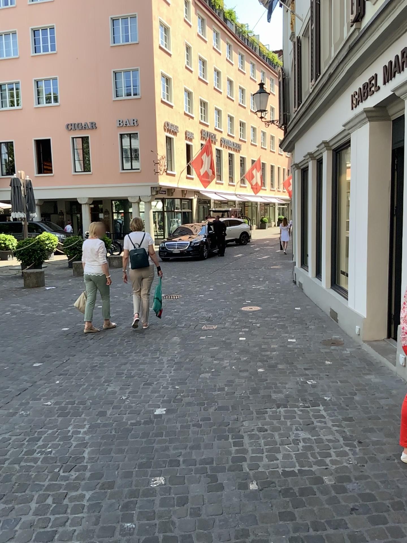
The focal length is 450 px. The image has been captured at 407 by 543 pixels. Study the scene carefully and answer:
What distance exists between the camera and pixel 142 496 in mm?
2607

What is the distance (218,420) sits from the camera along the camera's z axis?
3518mm

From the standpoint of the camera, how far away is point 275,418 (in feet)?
11.5

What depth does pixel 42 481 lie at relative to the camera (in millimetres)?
2801

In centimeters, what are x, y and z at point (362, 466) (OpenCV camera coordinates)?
(97, 121, 278)

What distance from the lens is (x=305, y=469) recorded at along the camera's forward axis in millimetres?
2787

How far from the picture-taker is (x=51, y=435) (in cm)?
342

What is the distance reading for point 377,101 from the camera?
14.8 ft

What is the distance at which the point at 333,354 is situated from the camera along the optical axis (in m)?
4.95

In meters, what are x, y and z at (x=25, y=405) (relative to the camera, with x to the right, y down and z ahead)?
(-1.58, 1.20, 4.00)

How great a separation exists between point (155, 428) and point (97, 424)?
1.58ft

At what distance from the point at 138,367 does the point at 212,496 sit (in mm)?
2455

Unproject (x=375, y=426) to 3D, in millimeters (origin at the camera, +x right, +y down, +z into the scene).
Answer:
(1244, 1138, 3295)

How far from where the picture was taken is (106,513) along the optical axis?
8.13 feet
